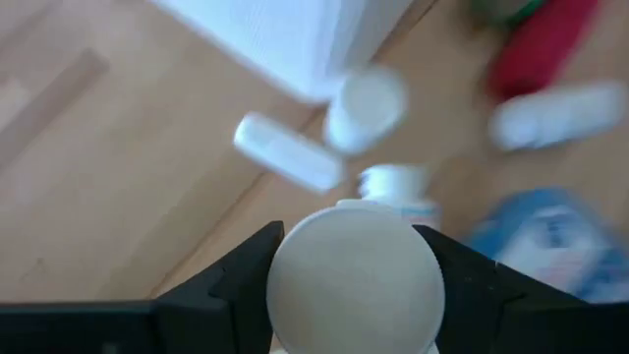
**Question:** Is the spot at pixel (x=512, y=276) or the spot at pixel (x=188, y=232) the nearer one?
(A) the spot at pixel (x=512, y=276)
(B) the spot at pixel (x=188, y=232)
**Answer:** A

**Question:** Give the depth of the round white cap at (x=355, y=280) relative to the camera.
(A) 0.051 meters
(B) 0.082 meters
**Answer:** B

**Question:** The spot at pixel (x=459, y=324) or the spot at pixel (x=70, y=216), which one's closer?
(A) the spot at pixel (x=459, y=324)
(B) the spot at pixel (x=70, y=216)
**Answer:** A

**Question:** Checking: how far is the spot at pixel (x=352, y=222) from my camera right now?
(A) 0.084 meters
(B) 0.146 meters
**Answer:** A

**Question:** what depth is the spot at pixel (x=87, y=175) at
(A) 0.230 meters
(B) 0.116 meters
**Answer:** A

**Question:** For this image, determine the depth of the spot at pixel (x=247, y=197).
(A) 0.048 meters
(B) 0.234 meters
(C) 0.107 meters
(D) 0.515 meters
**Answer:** B

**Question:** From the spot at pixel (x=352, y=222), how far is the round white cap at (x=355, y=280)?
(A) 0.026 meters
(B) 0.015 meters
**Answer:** B

